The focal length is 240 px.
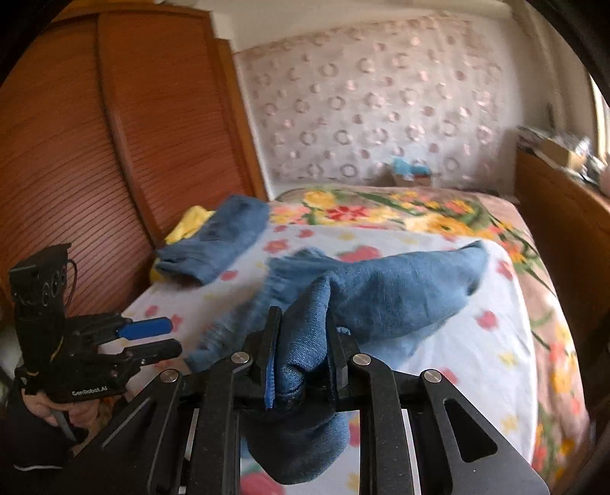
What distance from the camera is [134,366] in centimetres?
13.6

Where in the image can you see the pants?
(401, 289)

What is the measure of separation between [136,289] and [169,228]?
303mm

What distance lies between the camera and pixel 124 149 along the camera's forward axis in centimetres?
64.9

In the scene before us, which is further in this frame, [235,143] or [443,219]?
[235,143]

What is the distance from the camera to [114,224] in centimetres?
69.6

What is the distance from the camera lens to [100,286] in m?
0.651

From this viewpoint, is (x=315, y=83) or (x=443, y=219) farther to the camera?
(x=315, y=83)

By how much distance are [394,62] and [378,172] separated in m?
1.008

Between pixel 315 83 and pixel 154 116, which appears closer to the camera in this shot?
pixel 154 116

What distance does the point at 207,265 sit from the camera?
0.411m

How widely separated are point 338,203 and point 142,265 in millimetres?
1046

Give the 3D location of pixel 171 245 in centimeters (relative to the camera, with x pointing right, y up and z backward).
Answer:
(-28.9, 1.6, -47.7)

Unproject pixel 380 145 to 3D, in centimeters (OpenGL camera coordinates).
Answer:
(69.3, 90.7, -175.8)

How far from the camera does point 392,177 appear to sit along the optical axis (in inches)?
73.58

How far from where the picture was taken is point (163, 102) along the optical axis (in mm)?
760

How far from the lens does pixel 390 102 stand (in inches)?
59.27

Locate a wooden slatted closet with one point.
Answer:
[96,152]

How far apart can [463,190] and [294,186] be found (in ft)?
5.320
